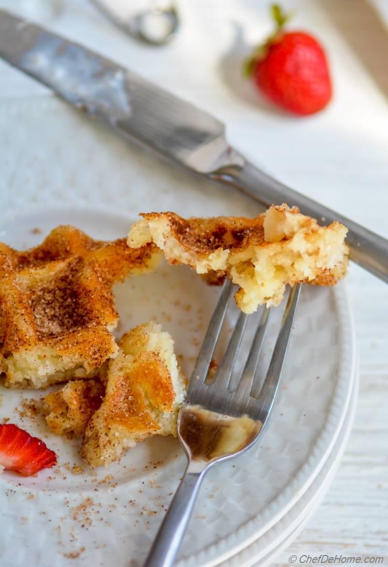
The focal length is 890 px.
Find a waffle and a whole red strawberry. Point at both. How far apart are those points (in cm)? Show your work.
Waffle: at (250, 250), depth ~ 24.9 cm
Whole red strawberry: at (292, 69), depth ~ 35.2 cm
Difference in the image plane ~ 7.9 cm
Depth difference = 35.2 - 24.9 = 10.3 cm
Total distance = sqrt(difference in the image plane**2 + depth difference**2) = sqrt(7.9**2 + 10.3**2) = 13.0 cm
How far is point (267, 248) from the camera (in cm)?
24.0
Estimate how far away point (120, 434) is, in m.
0.244
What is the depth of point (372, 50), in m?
0.389
